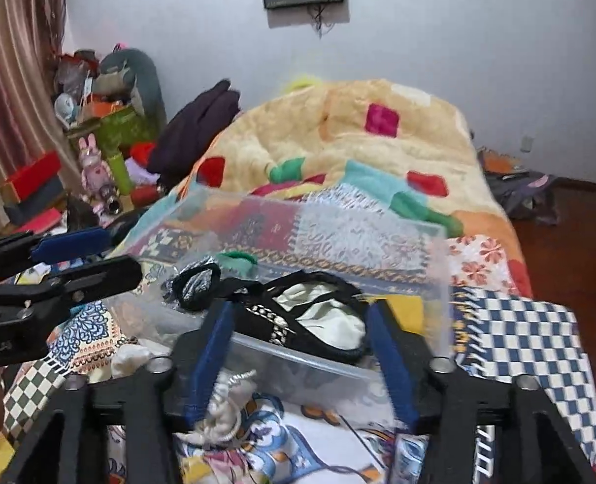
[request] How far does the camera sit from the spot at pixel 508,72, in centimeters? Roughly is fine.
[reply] 112 cm.
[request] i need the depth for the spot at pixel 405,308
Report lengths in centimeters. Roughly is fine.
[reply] 23 cm.
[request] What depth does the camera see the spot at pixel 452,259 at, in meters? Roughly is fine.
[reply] 0.34 m.
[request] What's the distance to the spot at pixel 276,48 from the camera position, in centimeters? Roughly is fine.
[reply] 136 cm.
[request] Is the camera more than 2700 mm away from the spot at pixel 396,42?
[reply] No.
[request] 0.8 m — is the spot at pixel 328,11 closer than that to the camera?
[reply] No.
